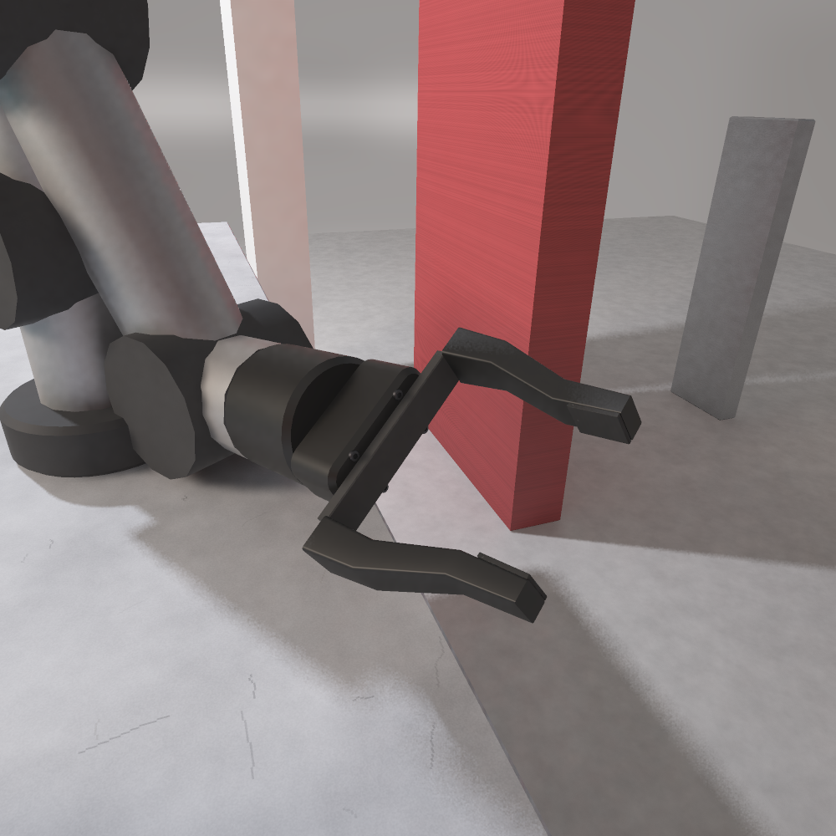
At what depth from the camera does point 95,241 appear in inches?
12.92

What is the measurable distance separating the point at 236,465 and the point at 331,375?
5.53 inches

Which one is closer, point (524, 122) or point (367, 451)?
point (367, 451)

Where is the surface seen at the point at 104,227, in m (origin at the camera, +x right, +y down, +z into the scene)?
(-0.161, -0.098, 0.325)

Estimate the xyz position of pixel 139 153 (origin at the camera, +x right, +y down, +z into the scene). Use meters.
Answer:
(-0.144, -0.137, 0.327)

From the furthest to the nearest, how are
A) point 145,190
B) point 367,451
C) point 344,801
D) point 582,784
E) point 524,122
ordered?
point 524,122 → point 582,784 → point 145,190 → point 367,451 → point 344,801

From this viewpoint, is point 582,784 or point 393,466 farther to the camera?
point 582,784

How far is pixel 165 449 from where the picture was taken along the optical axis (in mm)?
362

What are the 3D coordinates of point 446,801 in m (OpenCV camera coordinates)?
(0.009, 0.128, 0.212)

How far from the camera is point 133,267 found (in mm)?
333

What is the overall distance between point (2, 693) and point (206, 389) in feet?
0.517

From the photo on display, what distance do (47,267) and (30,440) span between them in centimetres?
10.7

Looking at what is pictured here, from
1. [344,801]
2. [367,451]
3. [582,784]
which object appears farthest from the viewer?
[582,784]

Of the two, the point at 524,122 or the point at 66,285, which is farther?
the point at 524,122

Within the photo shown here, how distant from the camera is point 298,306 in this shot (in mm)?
1848

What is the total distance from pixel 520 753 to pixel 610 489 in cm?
81.5

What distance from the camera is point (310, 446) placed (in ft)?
0.918

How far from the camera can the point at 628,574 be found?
134.0cm

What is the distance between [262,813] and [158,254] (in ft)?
0.871

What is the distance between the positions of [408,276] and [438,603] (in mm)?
2563

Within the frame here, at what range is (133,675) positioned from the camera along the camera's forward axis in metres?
0.255

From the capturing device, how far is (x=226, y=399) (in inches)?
12.62

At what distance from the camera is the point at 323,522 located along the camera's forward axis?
255 millimetres
